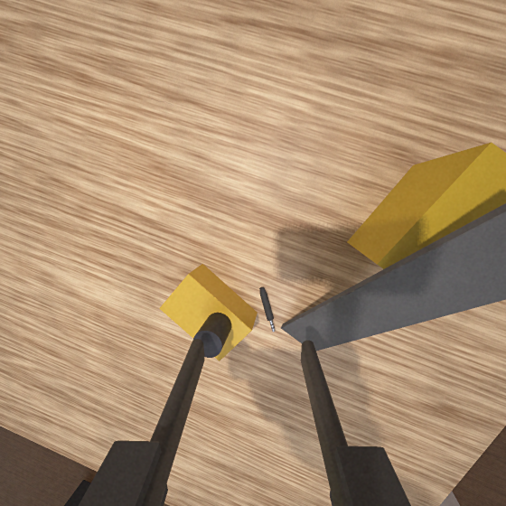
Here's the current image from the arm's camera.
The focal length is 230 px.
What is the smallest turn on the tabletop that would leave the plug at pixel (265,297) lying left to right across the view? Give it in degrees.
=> 74
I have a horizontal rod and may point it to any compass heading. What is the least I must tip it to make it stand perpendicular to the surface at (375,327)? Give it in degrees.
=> 54
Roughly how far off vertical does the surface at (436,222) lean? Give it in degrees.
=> 90
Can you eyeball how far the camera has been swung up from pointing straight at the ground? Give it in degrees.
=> 16
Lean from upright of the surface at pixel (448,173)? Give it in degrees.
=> 0
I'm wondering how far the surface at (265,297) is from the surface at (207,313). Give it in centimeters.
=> 6
